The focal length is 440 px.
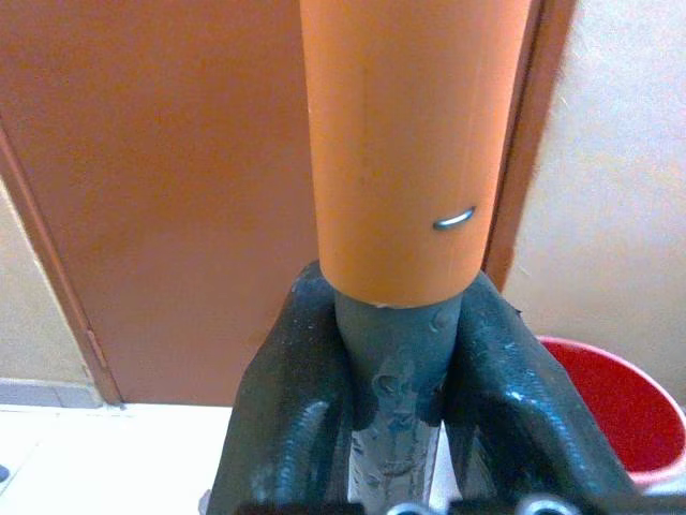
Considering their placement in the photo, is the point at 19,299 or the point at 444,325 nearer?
the point at 444,325

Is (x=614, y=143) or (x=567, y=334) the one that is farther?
(x=567, y=334)

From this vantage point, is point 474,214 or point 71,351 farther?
point 71,351

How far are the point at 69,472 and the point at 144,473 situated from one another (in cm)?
15.1

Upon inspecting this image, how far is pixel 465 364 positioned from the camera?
0.065m

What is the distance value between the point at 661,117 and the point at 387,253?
72.1 centimetres

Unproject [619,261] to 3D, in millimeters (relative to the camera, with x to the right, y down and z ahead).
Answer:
(459, 6, 735)

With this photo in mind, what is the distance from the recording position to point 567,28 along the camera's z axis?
53.6 centimetres

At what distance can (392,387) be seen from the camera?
69 mm

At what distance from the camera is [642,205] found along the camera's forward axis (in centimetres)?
67.5

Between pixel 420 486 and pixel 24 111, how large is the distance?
30.58 inches

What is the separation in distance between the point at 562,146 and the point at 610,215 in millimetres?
152

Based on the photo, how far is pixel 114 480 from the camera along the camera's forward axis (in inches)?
33.60

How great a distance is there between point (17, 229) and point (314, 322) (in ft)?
2.987

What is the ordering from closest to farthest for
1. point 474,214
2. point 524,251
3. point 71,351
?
point 474,214, point 524,251, point 71,351

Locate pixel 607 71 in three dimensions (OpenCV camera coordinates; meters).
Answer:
(0.342, -0.247, 0.571)

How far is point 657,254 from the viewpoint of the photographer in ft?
2.373

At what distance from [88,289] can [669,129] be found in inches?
39.21

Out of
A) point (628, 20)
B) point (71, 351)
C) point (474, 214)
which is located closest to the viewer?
point (474, 214)

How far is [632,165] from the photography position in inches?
25.21

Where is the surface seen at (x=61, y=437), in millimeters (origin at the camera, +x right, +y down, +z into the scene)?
(-612, 383, 917)

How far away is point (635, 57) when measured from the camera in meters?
0.561

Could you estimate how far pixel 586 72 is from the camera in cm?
57.4
